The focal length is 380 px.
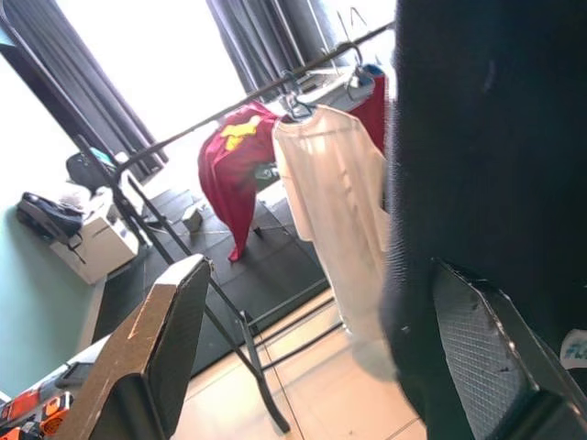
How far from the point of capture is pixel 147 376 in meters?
0.066

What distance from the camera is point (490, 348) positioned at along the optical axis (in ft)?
0.249

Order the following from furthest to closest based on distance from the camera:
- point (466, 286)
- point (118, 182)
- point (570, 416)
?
point (118, 182) → point (466, 286) → point (570, 416)

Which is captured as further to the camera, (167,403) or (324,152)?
(324,152)

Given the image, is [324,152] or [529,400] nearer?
[529,400]

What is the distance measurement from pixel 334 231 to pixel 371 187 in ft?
0.508

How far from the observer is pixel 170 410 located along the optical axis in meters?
0.073

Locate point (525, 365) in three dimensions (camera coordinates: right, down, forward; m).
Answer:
(0.041, 0.026, 0.067)

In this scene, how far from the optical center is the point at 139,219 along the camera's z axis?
82.8 cm

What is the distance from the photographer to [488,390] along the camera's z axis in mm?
75

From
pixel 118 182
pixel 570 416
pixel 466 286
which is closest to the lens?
pixel 570 416

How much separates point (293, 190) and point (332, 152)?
0.151m

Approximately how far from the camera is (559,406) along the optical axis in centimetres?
6.3

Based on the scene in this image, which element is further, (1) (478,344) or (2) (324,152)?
(2) (324,152)

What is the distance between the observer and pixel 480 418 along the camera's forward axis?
0.077 m

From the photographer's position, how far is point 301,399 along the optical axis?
1144 mm

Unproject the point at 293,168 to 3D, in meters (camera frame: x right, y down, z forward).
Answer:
(-0.006, -0.124, 0.915)

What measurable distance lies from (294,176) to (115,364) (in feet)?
2.864

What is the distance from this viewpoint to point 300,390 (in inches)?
46.11

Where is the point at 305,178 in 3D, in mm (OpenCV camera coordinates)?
(23, -100, 916)

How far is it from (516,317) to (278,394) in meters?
1.245

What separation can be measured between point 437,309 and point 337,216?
853 millimetres
